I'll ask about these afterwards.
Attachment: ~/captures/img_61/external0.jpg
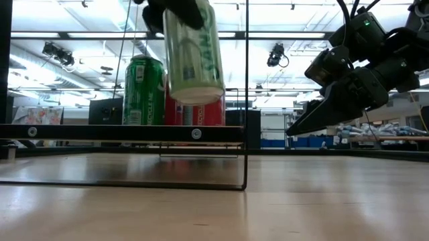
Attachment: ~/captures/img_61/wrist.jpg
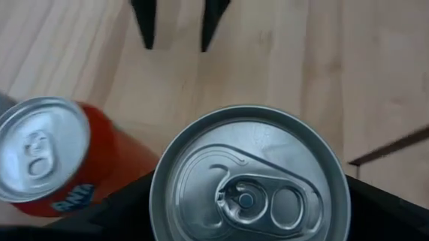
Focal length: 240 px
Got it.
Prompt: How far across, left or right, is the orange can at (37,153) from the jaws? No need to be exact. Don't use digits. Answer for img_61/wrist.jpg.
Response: Left by eleven centimetres.

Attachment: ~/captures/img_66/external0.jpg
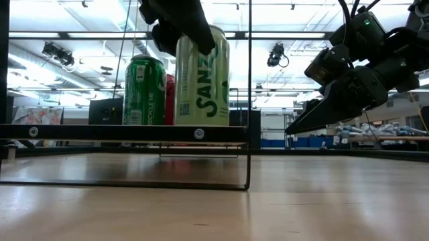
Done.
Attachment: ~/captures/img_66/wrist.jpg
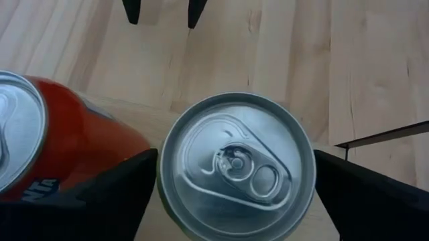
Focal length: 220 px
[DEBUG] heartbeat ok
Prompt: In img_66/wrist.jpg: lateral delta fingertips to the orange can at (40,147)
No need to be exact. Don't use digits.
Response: Left by nine centimetres.

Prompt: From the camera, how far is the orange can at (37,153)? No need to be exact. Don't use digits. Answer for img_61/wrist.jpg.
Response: Thirteen centimetres.

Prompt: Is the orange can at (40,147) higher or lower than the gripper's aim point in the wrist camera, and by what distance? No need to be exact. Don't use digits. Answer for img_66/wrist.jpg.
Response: Up by one centimetre.

